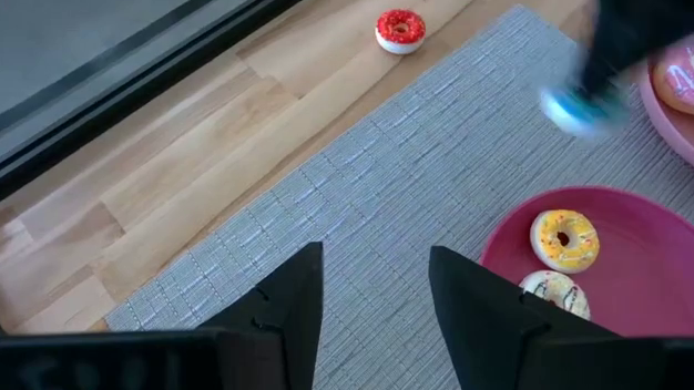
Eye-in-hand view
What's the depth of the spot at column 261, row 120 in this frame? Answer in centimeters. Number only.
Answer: 32.9
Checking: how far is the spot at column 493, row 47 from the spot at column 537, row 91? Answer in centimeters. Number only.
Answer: 6.4
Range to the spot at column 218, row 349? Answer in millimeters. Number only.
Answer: 35
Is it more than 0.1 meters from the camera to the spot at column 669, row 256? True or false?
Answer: true
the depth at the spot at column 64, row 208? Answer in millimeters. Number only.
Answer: 295
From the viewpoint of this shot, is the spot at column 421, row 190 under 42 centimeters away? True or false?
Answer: true
